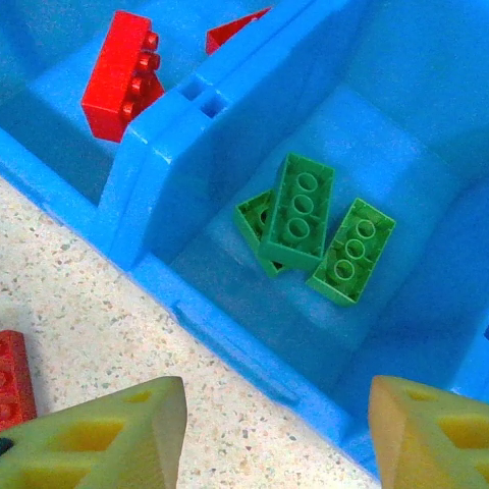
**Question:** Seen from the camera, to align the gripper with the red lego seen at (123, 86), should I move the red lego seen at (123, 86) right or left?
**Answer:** Right.

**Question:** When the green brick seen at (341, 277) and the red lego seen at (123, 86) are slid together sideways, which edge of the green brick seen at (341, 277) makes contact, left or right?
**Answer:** Left.

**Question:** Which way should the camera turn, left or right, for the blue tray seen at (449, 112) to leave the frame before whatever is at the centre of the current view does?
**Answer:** Left.

